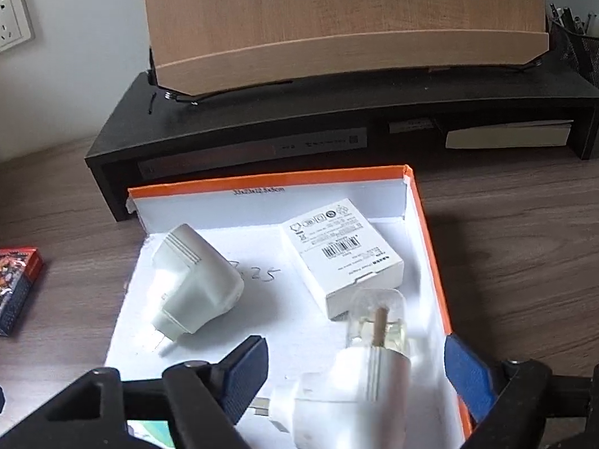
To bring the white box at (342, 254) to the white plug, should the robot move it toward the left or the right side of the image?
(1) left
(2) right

1

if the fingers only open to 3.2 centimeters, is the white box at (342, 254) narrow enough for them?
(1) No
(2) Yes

1

